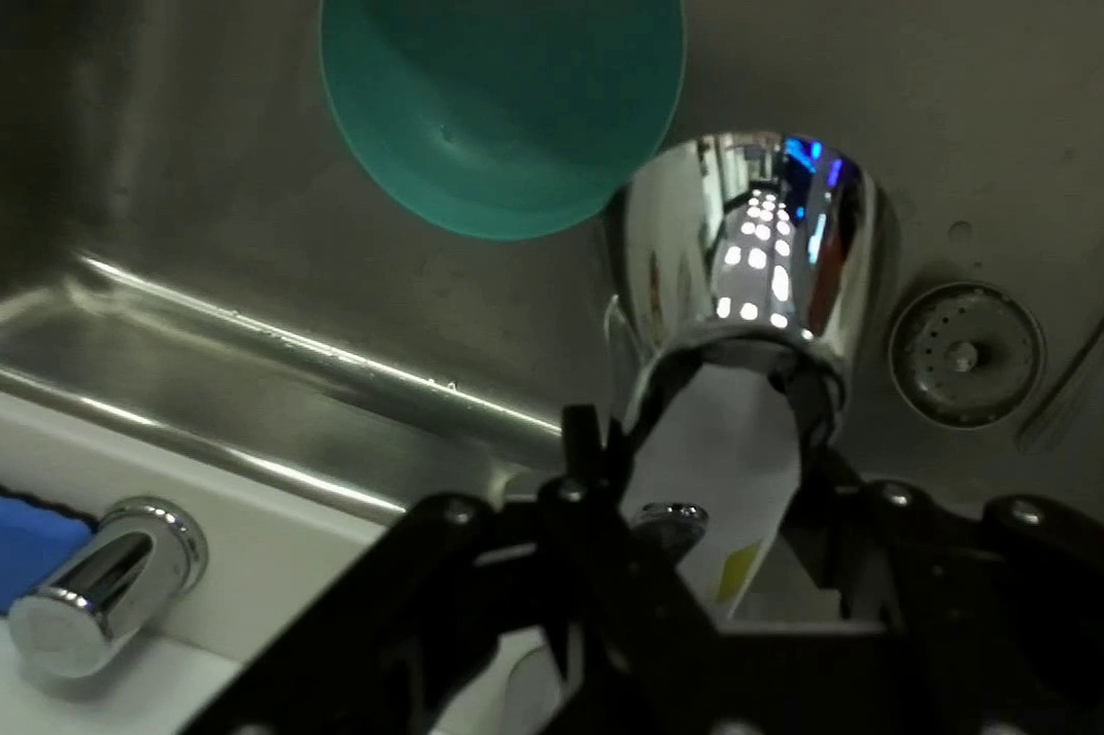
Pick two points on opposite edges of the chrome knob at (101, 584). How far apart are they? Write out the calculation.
Real span: about 4.1 cm
Opposite edges: (74, 556), (142, 626)
Apparent span = sqrt((142 - 74)^2 + (626 - 556)^2) = 98 px
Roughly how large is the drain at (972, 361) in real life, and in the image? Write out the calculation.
Real span: about 7.7 cm
Opposite edges: (913, 302), (1017, 406)
Apparent span = sqrt((1017 - 913)^2 + (406 - 302)^2) = 147 px
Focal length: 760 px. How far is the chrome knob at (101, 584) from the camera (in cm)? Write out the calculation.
Distance from the camera = focal length * real span / apparent span = 760 * 4.1 / 98 = 31.8 cm
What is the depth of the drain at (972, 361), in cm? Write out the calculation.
Distance from the camera = focal length * real span / apparent span = 760 * 7.7 / 147 = 39.8 cm
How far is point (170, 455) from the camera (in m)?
0.352
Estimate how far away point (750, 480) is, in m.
0.154
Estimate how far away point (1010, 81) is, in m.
0.396
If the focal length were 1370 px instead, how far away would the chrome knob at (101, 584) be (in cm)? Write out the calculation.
Distance from the camera = focal length * real span / apparent span = 1370 * 4.1 / 98 = 57.3 cm
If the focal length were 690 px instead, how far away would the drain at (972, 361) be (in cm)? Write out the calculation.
Distance from the camera = focal length * real span / apparent span = 690 * 7.7 / 147 = 36.1 cm
